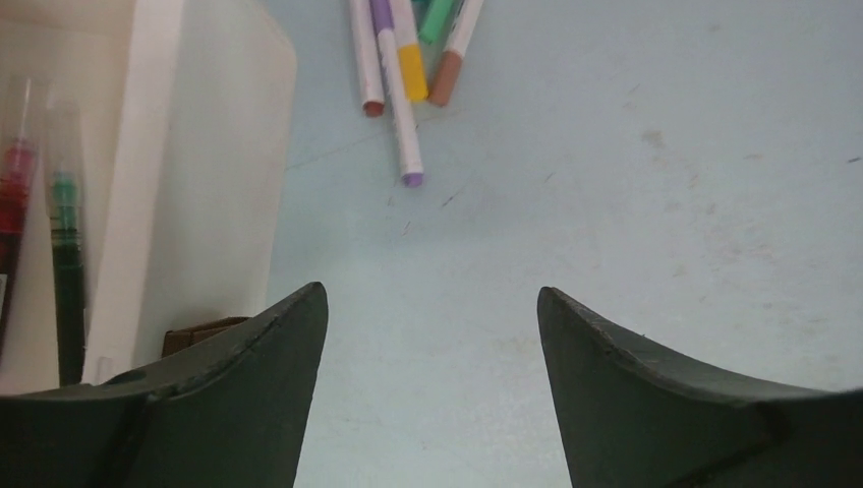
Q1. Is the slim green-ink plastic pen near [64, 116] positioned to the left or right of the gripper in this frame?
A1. left

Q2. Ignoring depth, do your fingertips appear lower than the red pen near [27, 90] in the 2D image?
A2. Yes.

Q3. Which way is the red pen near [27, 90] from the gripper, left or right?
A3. Left.

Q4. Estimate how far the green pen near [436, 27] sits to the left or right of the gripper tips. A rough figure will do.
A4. I'd say 3 millimetres to the right.

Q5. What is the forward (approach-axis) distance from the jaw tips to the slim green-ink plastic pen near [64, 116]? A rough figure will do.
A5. Around 79 millimetres to go.

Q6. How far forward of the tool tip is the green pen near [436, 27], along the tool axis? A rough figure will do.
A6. 177 millimetres from the fingertips.

